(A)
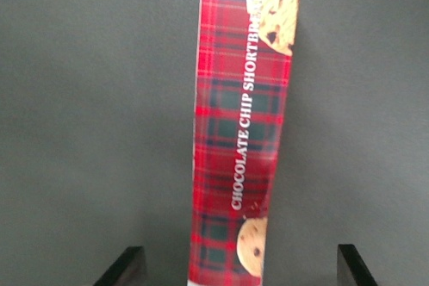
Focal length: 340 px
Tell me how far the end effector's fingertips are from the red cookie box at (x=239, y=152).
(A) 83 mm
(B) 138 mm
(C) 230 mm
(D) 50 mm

(D) 50 mm

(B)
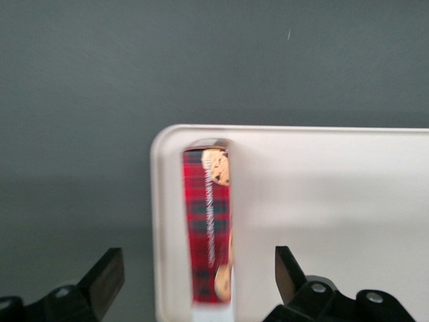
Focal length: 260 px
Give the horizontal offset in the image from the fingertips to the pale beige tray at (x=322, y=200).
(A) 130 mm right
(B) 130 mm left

(A) 130 mm right

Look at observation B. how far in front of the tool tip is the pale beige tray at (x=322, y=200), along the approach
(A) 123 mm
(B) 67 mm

(A) 123 mm

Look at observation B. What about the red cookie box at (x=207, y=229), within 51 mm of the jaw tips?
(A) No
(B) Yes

(B) Yes

